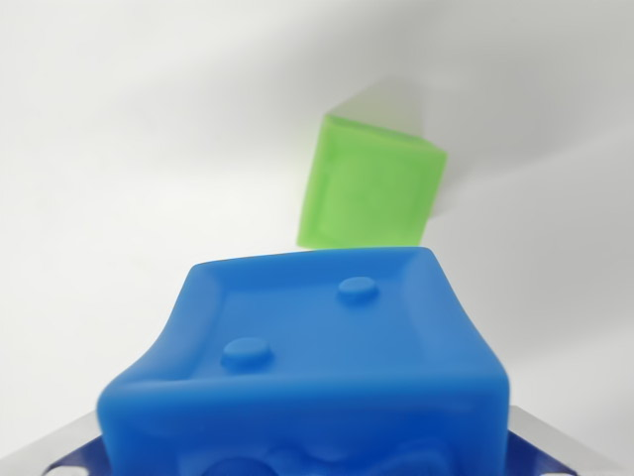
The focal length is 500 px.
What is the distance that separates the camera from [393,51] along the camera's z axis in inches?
9.64

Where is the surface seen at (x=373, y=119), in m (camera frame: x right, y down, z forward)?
(0.025, -0.061, 0.254)

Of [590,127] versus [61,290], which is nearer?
[590,127]

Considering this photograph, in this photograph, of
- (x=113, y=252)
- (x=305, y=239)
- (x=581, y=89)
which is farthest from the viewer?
(x=113, y=252)

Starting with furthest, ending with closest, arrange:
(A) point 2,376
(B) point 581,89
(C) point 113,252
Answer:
(A) point 2,376
(C) point 113,252
(B) point 581,89

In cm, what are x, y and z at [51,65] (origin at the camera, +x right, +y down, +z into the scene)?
(-13.4, -8.5, 24.8)

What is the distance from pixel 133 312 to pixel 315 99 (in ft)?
0.513

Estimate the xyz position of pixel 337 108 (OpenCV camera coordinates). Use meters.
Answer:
(0.006, -0.066, 0.253)

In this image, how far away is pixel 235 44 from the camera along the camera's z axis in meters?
0.244

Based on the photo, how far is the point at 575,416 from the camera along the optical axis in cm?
30.4

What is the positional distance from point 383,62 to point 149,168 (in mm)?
131

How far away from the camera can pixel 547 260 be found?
27.5 cm

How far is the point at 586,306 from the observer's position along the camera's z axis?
283 mm

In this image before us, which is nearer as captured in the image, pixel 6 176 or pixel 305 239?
pixel 305 239

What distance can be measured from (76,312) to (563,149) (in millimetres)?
278

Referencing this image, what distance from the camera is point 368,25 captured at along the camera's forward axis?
0.242m

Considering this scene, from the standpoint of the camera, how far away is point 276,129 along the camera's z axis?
25.6cm

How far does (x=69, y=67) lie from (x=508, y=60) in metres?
0.215

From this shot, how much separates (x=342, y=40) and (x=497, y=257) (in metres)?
0.140

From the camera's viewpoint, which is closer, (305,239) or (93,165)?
(305,239)

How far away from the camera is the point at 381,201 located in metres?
0.215

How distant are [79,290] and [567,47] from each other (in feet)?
0.932

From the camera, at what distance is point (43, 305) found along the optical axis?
0.936ft
